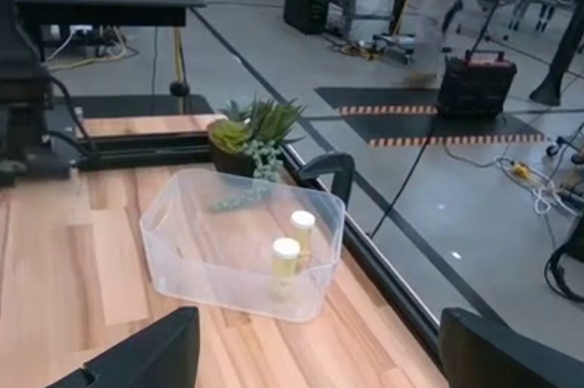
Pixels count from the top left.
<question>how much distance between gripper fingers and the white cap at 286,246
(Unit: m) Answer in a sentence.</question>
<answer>That's about 0.374 m.</answer>
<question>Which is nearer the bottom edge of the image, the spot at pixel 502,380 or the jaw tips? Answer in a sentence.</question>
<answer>The spot at pixel 502,380 is closer to the bottom edge than the jaw tips.</answer>
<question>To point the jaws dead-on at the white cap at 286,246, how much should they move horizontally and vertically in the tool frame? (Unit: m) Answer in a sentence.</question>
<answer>Shift 0.006 m left and 0.117 m down.</answer>
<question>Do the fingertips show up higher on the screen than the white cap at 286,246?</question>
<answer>No.</answer>
